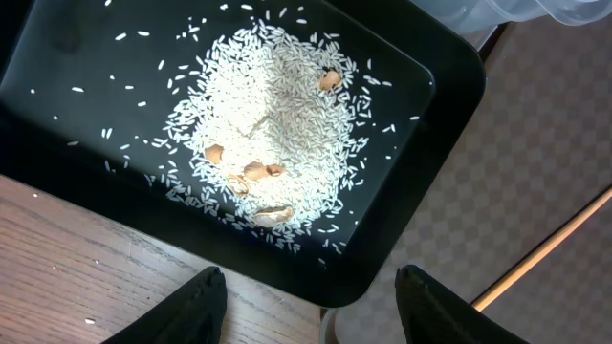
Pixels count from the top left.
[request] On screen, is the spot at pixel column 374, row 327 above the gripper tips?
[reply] no
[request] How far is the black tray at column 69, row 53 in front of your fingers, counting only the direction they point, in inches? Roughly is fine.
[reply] approx. 5 inches
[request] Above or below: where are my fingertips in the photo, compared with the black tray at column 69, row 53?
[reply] below
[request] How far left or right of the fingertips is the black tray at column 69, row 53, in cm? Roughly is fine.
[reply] left by 15 centimetres
